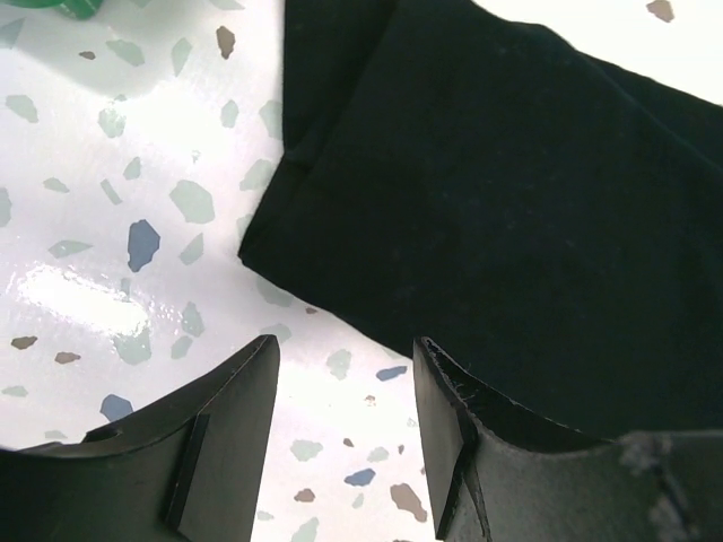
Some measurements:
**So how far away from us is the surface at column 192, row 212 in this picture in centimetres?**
The surface at column 192, row 212 sits about 18.7 cm away.

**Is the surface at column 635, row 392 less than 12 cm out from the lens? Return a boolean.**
false

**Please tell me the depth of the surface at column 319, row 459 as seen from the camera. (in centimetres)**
Looks like 21.8 cm.

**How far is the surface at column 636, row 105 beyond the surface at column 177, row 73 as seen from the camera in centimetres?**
Roughly 6.3 cm farther from the camera.

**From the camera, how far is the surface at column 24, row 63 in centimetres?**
The depth is 16.4 cm.

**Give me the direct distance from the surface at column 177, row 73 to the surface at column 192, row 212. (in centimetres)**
The distance is about 5.6 cm.

